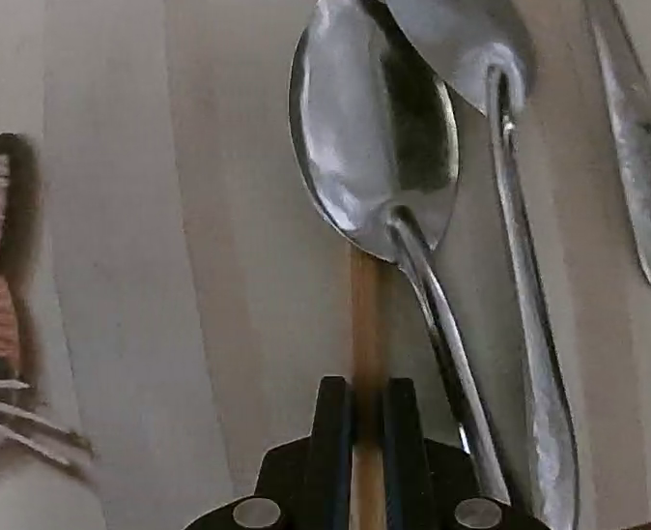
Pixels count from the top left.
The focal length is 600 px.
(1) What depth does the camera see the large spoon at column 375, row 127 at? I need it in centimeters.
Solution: About 11.1 cm from the camera.
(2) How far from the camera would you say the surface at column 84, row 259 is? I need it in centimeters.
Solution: The depth is 13.9 cm.
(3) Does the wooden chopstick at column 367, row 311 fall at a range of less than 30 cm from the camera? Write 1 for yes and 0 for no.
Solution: 1
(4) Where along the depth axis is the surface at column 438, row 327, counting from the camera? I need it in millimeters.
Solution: The surface at column 438, row 327 sits about 121 mm away.
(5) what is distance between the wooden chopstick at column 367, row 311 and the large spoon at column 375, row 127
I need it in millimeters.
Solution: Roughly 38 mm.
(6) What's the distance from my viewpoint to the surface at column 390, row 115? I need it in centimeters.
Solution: About 11.1 cm from the camera.
